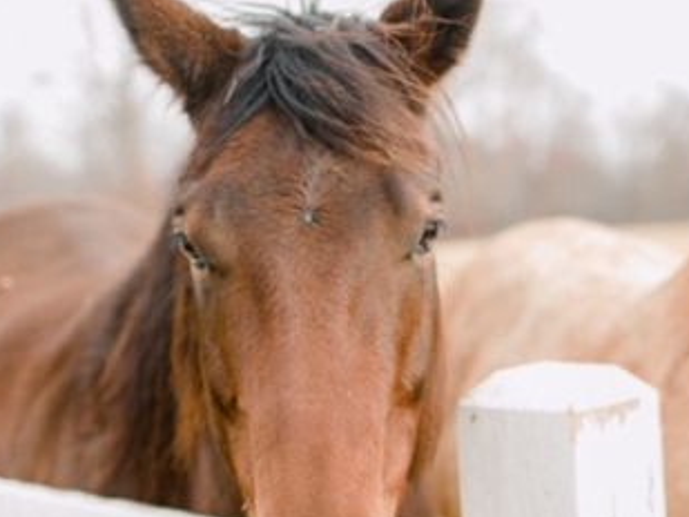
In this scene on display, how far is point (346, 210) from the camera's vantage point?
5.26 feet

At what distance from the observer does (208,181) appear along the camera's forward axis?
1.71 m

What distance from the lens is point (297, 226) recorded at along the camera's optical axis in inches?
62.4

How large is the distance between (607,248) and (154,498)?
101 inches

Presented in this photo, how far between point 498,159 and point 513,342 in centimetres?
682

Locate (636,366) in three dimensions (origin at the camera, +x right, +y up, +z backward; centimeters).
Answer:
(79, -30, -298)

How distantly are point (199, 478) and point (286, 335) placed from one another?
0.91 metres

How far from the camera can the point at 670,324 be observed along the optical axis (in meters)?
2.93

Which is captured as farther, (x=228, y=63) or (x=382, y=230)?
(x=228, y=63)

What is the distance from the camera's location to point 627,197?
130 ft

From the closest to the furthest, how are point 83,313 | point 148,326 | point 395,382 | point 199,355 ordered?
point 395,382
point 199,355
point 148,326
point 83,313

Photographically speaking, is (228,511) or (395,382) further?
(228,511)

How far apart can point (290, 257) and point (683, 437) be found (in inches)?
57.0

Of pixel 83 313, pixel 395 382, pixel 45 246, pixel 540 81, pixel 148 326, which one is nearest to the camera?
pixel 395 382

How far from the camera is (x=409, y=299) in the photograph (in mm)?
1634

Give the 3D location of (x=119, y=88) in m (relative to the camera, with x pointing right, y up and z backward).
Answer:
(-2.76, 2.11, -14.41)

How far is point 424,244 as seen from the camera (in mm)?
1726

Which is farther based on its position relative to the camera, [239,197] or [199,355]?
[199,355]

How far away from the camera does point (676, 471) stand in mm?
2595

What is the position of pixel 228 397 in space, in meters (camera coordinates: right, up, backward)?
(-0.17, -0.21, -1.71)

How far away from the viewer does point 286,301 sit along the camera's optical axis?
153 cm

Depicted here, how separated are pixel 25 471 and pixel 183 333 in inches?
34.3

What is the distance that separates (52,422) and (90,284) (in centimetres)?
91
